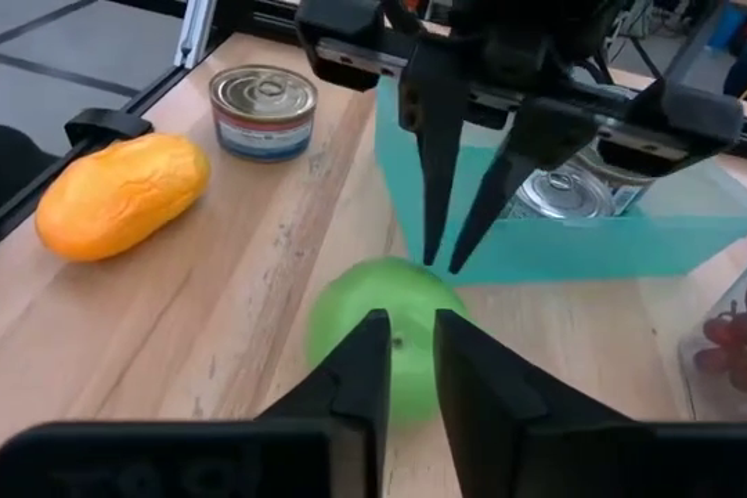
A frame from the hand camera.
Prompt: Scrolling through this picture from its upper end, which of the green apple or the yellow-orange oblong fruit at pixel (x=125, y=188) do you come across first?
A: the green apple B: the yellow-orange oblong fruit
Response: B: the yellow-orange oblong fruit

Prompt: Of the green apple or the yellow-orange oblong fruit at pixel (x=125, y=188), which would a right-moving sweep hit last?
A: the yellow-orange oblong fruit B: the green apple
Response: B: the green apple

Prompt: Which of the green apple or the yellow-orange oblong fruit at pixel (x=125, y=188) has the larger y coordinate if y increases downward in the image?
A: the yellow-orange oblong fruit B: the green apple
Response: B: the green apple

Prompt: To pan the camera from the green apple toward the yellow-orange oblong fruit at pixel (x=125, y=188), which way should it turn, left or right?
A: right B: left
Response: B: left

